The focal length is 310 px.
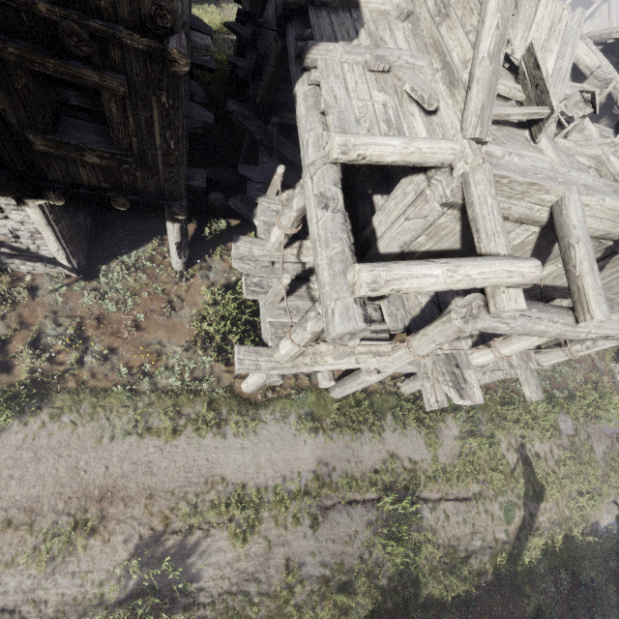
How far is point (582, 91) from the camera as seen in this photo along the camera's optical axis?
6.24m

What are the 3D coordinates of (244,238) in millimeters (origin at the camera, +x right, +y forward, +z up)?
(-1390, 6590, 1514)

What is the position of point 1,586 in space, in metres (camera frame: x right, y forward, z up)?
(-5.19, 5.21, -4.67)

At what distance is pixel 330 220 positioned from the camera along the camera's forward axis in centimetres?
440

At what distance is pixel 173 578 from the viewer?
5906mm

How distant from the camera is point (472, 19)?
500 centimetres

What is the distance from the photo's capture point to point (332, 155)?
4.70 m

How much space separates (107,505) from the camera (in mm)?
6023

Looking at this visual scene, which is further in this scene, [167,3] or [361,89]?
[361,89]

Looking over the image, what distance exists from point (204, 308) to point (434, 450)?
751cm

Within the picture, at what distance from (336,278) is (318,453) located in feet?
17.5

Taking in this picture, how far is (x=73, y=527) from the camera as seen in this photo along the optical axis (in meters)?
5.77

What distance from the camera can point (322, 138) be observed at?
16.5ft

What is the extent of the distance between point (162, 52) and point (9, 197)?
12.0 ft

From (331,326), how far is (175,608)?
629cm

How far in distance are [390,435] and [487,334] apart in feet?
12.2

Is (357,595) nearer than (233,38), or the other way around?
(357,595)

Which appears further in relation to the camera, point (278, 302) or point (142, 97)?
point (278, 302)

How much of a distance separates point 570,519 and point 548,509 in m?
0.91

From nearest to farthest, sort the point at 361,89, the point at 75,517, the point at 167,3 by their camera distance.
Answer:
1. the point at 167,3
2. the point at 361,89
3. the point at 75,517

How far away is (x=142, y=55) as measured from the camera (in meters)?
3.76

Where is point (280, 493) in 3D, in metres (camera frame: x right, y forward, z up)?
(-0.67, 7.07, -4.21)

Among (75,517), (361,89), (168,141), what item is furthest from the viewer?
(75,517)
